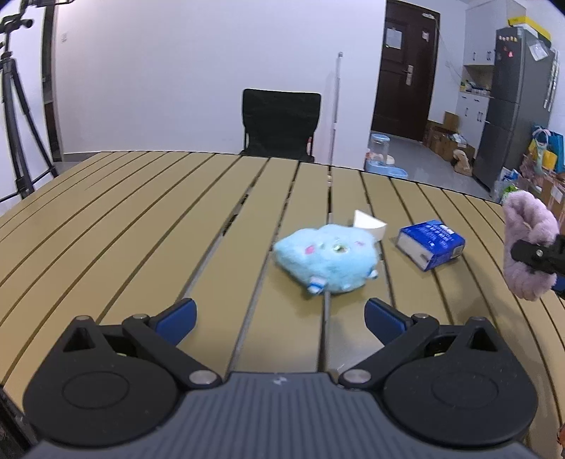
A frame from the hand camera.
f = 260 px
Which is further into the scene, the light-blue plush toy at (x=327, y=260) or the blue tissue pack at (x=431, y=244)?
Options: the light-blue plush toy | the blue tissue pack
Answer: the blue tissue pack
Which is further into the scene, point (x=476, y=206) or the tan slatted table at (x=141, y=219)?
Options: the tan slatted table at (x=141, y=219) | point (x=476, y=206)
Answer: point (x=476, y=206)
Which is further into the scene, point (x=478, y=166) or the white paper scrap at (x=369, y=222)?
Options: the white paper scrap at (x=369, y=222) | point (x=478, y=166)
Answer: point (x=478, y=166)
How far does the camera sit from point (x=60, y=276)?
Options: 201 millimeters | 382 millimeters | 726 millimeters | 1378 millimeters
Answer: 201 millimeters
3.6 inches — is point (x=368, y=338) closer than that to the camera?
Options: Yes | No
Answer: No
